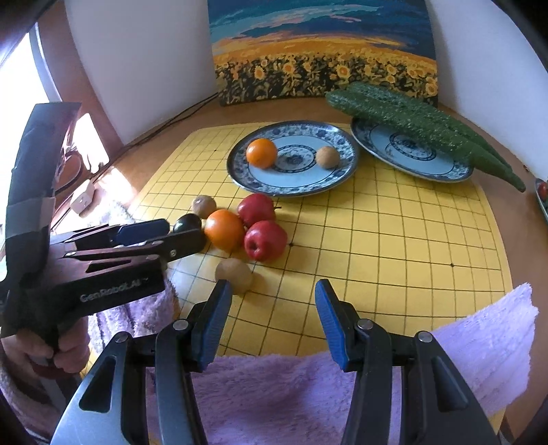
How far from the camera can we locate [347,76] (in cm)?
32.1

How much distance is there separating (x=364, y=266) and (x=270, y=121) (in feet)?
0.92

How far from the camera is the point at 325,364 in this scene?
99 mm

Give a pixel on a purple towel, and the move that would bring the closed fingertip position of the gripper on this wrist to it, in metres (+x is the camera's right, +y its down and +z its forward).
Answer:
(291, 394), offset (0.008, 0.054, -0.039)

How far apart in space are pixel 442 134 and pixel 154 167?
1.354ft

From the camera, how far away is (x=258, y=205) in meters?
0.16

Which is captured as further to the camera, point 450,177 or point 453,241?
point 450,177

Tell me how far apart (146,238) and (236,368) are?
139 mm

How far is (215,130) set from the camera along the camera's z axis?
0.33 meters

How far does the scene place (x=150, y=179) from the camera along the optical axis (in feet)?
0.91

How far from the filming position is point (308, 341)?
12.3 cm

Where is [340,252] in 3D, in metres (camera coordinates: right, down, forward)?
(0.052, 0.017, 0.158)

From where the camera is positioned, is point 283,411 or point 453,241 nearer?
point 283,411

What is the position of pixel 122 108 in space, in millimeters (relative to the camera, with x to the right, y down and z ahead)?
(-395, -315, 373)

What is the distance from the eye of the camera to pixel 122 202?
261 millimetres

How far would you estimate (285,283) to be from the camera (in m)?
0.15

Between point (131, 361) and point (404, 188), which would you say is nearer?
point (131, 361)

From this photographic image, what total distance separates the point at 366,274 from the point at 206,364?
4.86 inches

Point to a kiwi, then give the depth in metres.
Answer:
(234, 275), 0.138 metres

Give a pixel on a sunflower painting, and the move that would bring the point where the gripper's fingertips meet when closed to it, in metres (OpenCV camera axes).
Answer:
(322, 58), offset (0.094, -0.378, 0.180)
